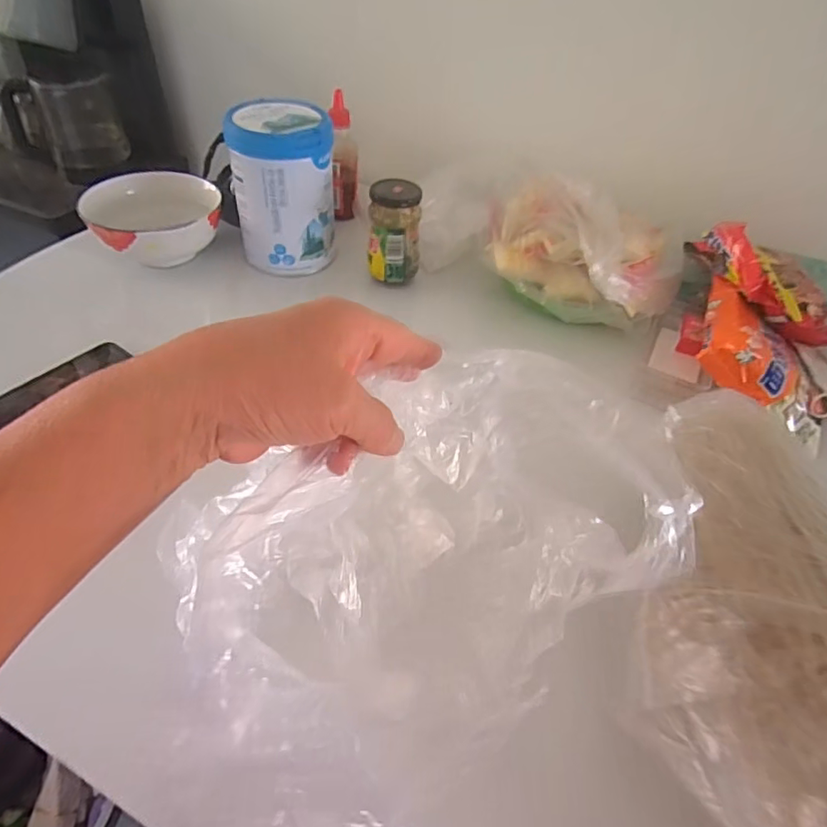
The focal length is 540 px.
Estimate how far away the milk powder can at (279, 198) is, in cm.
71.2
